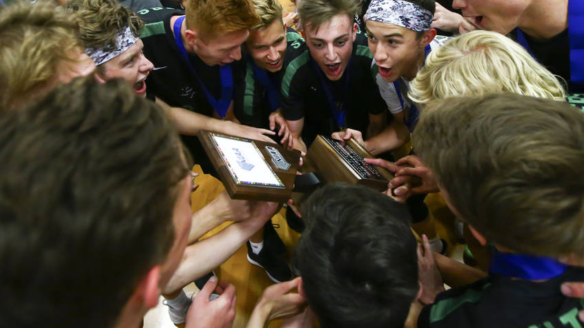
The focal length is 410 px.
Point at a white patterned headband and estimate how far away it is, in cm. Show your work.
Location: (399, 13)
Opposite edges: (368, 7), (431, 21)
Size in pixels = sqrt((431 - 368)^2 + (21 - 7)^2) = 65 px
Real size: about 17.9 cm
Distance = focal length * real size / size in pixels = 410 * 17.9 / 65 = 112.9 cm
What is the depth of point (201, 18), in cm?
118.8
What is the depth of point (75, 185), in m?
0.464
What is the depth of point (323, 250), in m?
0.706
